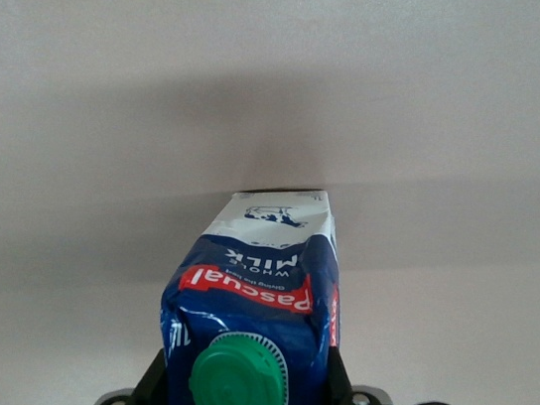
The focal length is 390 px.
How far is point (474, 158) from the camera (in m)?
0.29
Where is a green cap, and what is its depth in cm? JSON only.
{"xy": [237, 385], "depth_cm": 11.7}
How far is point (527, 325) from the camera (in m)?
0.35
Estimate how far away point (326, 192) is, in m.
0.30
